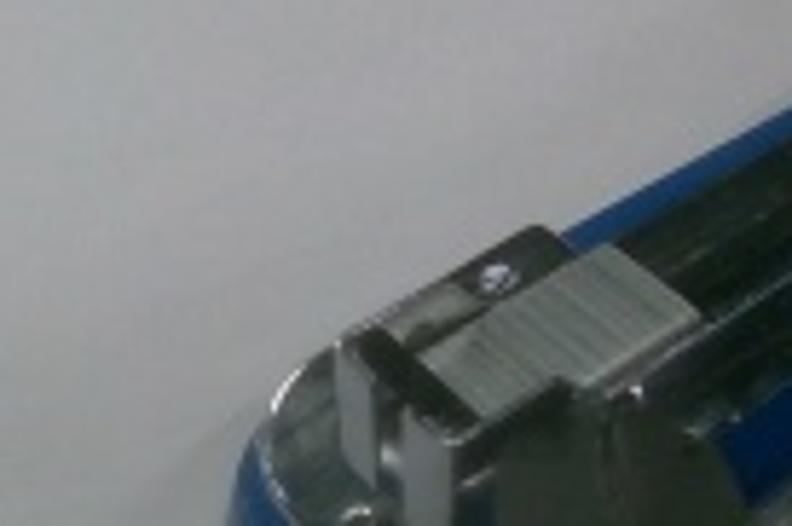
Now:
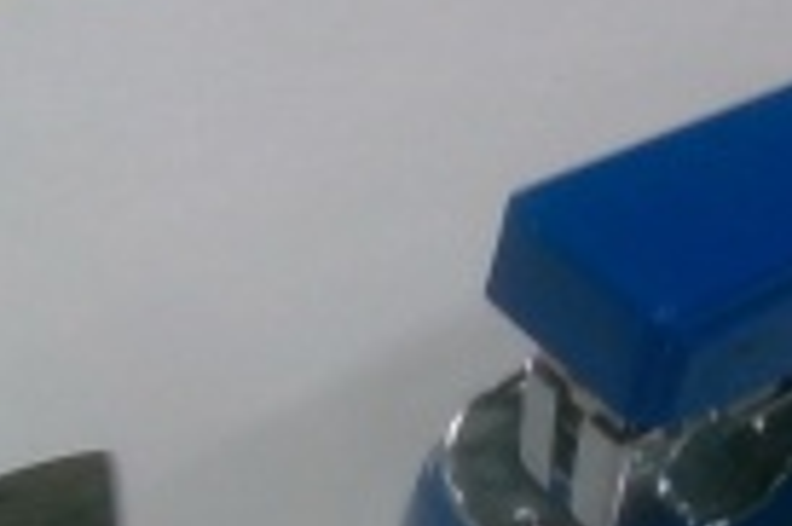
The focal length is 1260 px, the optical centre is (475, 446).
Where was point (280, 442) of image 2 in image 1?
[80, 429]
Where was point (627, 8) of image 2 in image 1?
out of view
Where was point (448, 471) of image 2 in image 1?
[267, 463]
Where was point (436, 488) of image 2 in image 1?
[257, 483]
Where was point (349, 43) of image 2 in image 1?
out of view
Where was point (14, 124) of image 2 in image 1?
out of view
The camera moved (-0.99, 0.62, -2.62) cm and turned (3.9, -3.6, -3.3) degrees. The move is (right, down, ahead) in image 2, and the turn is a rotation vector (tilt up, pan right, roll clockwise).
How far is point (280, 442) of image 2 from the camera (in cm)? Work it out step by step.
Match in image 1: (80, 429)
Lens distortion: small
Corrected for the turn = (80, 429) rotated by (-3.9, 3.6, 3.3) degrees = (164, 494)
Shift in x = 164 - 280 = -116 px
Pixels from centre = 164 - 475 = -311 px
Depth = (focal length × move right - pixels from centre × move ahead) / shift = (1260 × (-0.99) - (-311) × (-2.62)) / (-116) = (-1247.4 - 814.82) / (-116) = -2062.22 / (-116) = 17.8 cm
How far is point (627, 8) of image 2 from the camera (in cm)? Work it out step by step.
Match in image 1: out of view, so can't triangulate
Depth ≈ 25.2 cm
